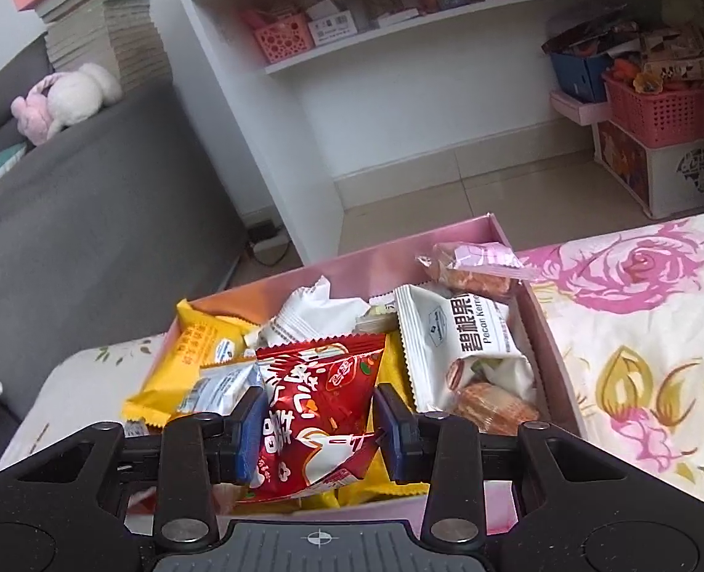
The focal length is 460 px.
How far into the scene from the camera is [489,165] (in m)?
1.136

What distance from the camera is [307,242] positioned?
891mm

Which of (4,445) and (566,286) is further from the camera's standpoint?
(4,445)

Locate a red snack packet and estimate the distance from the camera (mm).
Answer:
(318, 414), 123 mm

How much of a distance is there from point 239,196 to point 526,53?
822mm

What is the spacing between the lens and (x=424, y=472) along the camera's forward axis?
0.094 metres

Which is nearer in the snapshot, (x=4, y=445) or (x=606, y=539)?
(x=606, y=539)

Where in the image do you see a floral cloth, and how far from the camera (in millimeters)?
[690, 353], 207 millimeters

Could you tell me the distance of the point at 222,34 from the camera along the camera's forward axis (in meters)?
0.677

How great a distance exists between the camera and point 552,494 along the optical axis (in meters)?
0.063

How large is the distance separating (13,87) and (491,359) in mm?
1107

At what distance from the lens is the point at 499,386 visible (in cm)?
20.1

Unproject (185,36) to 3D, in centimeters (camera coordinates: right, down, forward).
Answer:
(-39.1, -60.2, 93.4)

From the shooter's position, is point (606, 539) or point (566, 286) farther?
point (566, 286)

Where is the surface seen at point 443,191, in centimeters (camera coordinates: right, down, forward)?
(23.5, -23.9, 114.2)

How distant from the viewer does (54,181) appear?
583 mm

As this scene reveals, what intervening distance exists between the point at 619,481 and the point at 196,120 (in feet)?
3.815

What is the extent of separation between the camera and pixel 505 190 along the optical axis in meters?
1.056

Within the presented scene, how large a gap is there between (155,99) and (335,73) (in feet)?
1.408
